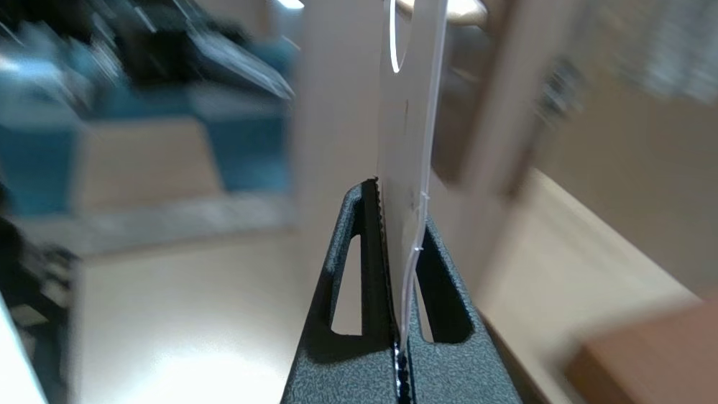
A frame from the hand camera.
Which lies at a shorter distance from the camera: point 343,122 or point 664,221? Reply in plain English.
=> Point 343,122 is closer.
